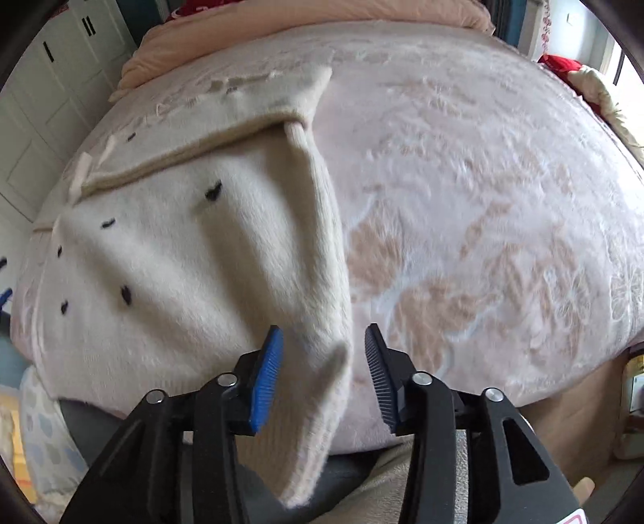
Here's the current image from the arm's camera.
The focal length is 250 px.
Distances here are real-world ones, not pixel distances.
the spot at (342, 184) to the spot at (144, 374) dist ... 238 mm
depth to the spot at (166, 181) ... 237 mm
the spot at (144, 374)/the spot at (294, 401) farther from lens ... the spot at (144, 374)
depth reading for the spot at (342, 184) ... 213 mm
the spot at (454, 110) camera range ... 261 mm
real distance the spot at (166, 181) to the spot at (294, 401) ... 268 mm
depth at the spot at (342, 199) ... 205 mm
